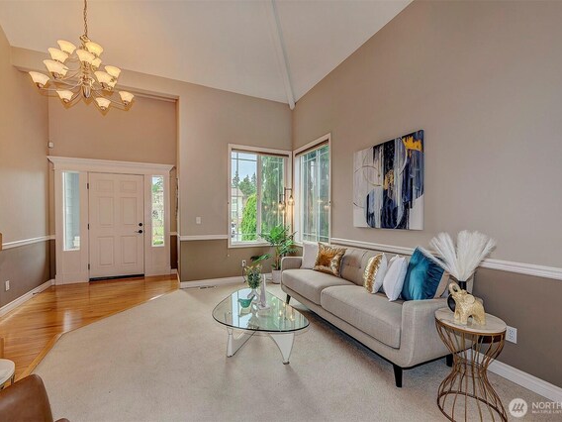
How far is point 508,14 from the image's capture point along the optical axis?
2.12m

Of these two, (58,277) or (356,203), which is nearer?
(356,203)

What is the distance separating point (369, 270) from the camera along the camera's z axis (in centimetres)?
280

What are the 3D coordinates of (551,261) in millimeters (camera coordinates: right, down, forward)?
(1876, 348, 1890)

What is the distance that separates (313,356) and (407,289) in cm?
103

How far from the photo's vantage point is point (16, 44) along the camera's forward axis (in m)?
3.80

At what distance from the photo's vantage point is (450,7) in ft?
8.32

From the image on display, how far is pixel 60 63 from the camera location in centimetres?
274

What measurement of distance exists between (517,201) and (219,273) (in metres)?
4.30

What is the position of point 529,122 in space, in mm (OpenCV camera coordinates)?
(1827, -649, 2003)

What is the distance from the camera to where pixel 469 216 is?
2399 millimetres

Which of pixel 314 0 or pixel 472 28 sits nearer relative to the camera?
pixel 472 28

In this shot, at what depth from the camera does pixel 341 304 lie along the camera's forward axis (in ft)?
8.42

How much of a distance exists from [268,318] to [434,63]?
289cm

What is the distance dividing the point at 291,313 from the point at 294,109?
166 inches

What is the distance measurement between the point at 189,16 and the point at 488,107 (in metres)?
3.80

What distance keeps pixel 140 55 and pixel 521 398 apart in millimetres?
5838

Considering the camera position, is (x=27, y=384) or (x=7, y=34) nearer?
(x=27, y=384)

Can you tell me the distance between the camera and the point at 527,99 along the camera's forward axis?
2013 millimetres

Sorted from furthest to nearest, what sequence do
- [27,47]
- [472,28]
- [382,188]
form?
[27,47] > [382,188] > [472,28]

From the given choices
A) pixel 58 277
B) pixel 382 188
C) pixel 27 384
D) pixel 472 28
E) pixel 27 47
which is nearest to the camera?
pixel 27 384

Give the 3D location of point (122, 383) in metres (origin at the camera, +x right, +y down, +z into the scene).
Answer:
(-1.20, 1.30, 2.08)

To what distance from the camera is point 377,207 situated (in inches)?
131
